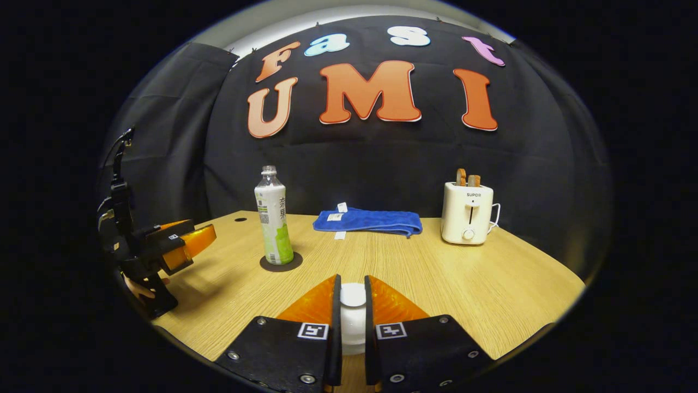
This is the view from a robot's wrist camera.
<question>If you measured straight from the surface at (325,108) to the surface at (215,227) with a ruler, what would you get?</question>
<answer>687 millimeters</answer>
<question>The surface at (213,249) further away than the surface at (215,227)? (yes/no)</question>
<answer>no</answer>
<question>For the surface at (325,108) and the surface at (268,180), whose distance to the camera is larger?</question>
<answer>the surface at (325,108)</answer>
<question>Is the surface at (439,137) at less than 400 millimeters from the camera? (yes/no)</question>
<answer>no</answer>
